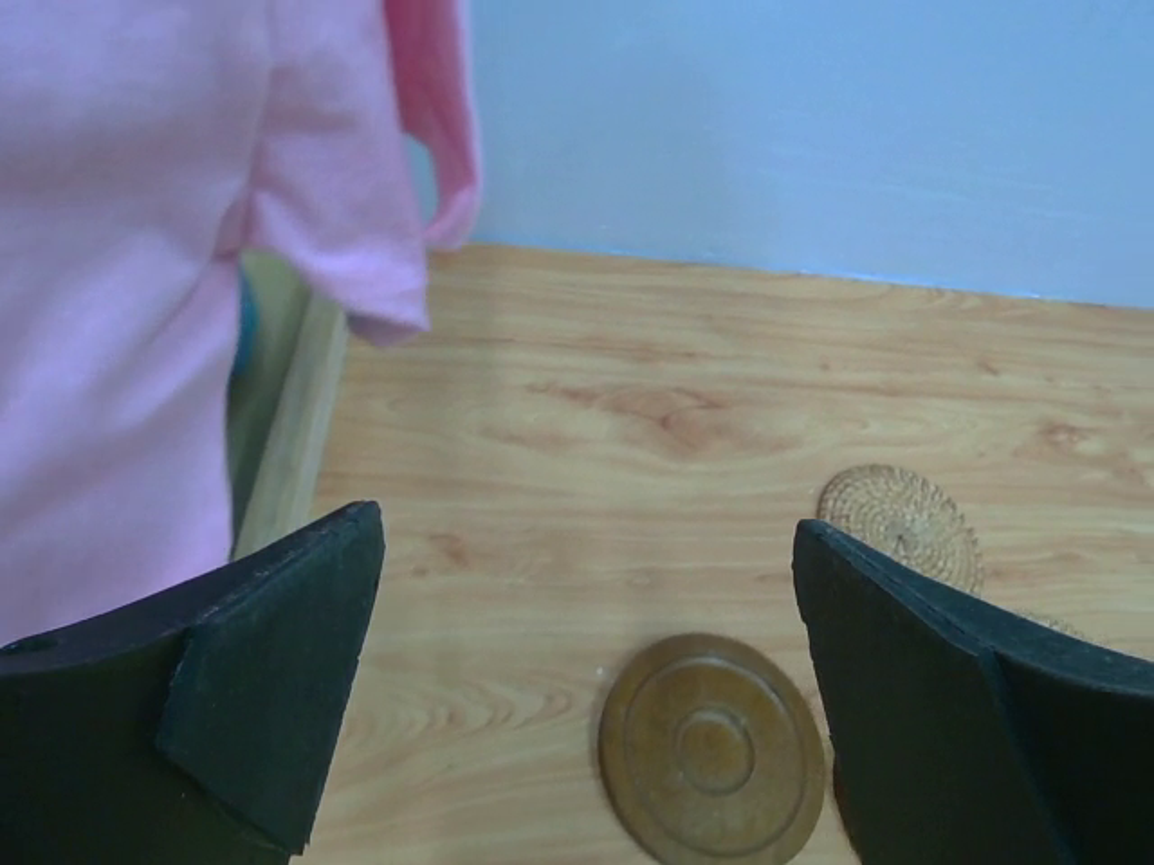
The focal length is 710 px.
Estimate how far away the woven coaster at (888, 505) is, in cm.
44.1
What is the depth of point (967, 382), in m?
0.53
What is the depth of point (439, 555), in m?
0.36
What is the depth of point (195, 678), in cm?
8.0
